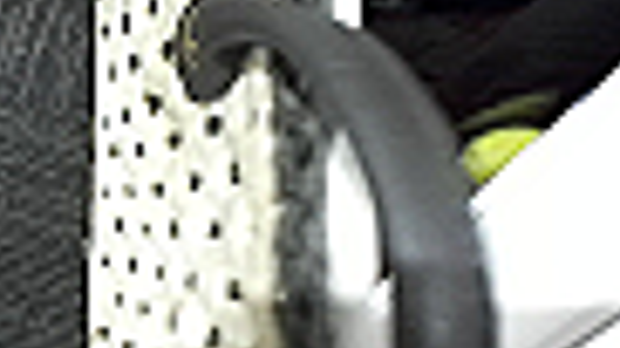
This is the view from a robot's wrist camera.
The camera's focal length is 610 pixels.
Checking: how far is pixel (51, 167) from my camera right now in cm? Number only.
26.0

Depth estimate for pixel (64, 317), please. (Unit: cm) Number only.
25.8

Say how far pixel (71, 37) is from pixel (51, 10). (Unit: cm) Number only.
1.5

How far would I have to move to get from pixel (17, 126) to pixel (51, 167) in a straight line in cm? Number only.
2.3

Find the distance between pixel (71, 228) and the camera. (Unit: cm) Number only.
26.3

